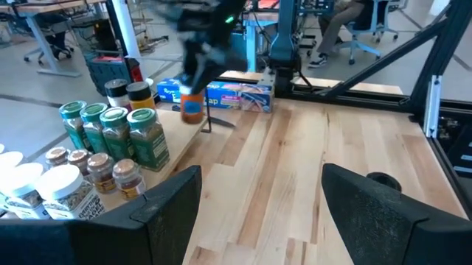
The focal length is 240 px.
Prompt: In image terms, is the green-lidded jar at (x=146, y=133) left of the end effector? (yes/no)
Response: Yes

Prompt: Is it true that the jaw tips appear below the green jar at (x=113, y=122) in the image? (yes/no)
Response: Yes.

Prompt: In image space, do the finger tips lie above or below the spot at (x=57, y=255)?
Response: In the picture, the finger tips are above the spot at (x=57, y=255).

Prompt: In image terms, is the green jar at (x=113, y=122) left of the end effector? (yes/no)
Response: Yes

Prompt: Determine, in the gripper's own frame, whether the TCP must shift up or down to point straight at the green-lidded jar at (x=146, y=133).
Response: For pointing at the green-lidded jar at (x=146, y=133), the required vertical shift in the gripper frame is down.

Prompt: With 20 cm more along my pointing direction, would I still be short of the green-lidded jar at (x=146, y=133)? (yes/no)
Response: Yes

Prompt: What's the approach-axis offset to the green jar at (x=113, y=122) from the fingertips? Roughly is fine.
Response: Moving straight along its axis, the tool tip reaches the level of the green jar at (x=113, y=122) after 27 cm.

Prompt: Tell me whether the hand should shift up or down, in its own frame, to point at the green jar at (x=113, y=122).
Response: To aim directly at the green jar at (x=113, y=122), the end effector must shift, in its own frame, down.

